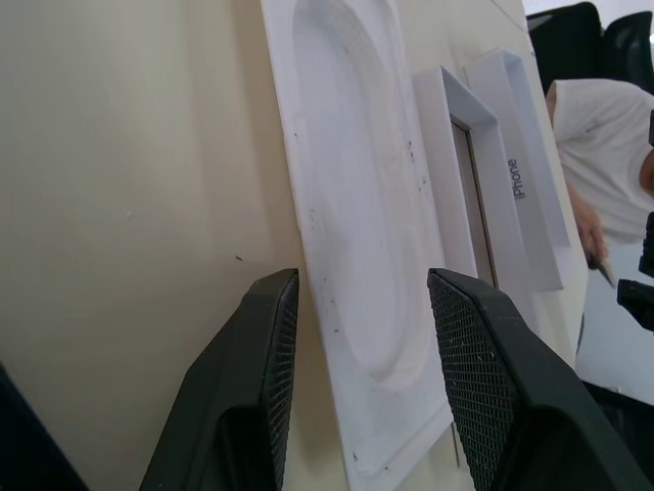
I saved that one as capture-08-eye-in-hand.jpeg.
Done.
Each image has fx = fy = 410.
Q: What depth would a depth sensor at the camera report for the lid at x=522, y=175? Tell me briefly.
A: Around 28.8 cm.
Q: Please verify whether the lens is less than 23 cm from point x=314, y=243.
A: Yes
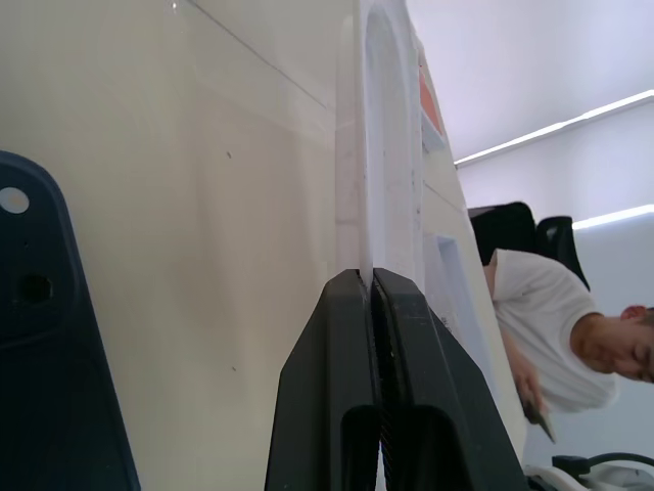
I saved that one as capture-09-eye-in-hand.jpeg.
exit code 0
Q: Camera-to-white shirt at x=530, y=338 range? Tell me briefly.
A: It's 99.5 cm away.
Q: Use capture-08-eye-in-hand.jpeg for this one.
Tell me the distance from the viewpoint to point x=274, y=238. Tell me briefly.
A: Estimated at 10.6 cm.
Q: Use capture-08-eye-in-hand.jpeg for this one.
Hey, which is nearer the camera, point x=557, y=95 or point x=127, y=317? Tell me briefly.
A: It's point x=127, y=317.
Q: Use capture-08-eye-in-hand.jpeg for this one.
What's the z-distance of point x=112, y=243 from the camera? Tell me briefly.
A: It's about 7.4 cm away.
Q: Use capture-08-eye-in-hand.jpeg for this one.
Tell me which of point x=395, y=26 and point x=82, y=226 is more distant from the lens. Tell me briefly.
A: It would be point x=395, y=26.
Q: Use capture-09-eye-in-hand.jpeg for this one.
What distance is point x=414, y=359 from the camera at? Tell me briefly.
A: 6.3 cm or so.
